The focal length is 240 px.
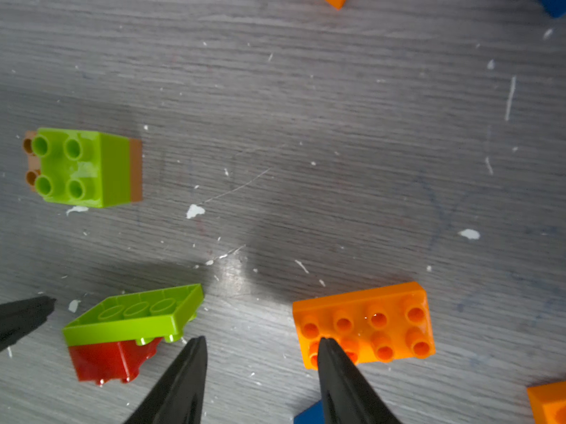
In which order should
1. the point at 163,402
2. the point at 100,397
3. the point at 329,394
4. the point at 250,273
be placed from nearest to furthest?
the point at 163,402 → the point at 329,394 → the point at 250,273 → the point at 100,397

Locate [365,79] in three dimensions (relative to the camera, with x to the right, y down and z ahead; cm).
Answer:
(3.6, -5.5, 10.9)

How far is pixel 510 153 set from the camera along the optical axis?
0.11 meters

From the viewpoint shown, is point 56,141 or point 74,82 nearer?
point 56,141

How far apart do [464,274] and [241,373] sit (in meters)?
0.13

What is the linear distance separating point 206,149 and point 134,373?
11.1cm

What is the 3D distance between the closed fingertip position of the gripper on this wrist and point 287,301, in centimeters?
3.5

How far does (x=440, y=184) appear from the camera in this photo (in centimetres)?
11.2

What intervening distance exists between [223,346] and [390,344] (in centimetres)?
9.0

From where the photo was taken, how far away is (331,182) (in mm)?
117

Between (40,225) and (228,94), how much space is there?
0.14 metres

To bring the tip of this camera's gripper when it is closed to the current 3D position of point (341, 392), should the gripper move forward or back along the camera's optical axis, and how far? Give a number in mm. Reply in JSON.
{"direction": "back", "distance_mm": 25}

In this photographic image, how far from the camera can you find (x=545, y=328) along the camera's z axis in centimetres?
11.6

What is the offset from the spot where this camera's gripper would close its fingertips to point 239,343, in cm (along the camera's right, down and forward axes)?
(-2.1, 2.0, 4.2)

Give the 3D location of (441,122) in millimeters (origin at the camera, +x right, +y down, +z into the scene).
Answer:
(69, -36, 108)

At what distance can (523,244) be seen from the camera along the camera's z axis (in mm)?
112

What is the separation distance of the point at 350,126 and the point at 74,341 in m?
0.16

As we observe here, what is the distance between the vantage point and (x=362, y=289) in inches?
4.86

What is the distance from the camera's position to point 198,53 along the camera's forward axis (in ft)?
0.38

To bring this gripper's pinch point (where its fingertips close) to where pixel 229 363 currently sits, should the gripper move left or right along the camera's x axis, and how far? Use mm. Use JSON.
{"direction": "left", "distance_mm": 27}

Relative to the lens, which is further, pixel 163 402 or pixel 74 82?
pixel 74 82

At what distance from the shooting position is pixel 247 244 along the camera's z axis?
0.417 ft

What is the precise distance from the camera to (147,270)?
0.447 feet

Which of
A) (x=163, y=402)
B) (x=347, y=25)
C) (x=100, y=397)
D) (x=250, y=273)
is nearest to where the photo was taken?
(x=163, y=402)

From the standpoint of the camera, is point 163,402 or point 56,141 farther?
point 56,141

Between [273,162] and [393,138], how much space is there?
0.06 metres

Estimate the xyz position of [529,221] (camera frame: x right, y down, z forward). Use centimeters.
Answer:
(10.7, 0.4, 11.0)
